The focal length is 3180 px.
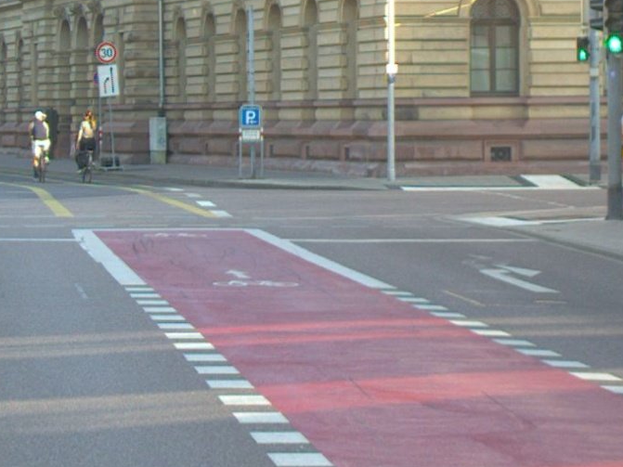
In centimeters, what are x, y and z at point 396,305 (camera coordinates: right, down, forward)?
(65, 55, 2446)

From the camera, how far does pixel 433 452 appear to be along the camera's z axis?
14.1 metres

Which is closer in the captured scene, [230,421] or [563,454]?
[563,454]

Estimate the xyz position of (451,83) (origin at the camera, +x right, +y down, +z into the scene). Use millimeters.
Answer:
(3196, -3403, 72809)

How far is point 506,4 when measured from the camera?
73.3m

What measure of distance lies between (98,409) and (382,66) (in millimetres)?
60712

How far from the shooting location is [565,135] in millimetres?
73115

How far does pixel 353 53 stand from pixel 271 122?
4.15m

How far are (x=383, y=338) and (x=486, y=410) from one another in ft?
15.7

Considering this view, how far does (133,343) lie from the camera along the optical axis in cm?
2037

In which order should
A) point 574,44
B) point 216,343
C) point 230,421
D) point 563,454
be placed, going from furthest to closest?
point 574,44
point 216,343
point 230,421
point 563,454

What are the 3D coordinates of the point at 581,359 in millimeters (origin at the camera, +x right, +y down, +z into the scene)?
(1644, 764, 19584)

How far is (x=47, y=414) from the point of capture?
15603 millimetres

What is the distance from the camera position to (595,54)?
7330cm

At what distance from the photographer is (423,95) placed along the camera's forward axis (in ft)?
235

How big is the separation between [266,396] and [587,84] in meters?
56.9

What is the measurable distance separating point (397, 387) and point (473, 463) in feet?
12.4

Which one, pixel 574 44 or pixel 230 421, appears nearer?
pixel 230 421

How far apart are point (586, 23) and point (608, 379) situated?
55637 mm

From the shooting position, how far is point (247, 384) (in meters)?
17.3

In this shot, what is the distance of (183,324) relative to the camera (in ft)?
72.6

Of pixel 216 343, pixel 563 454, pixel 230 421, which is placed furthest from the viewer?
pixel 216 343
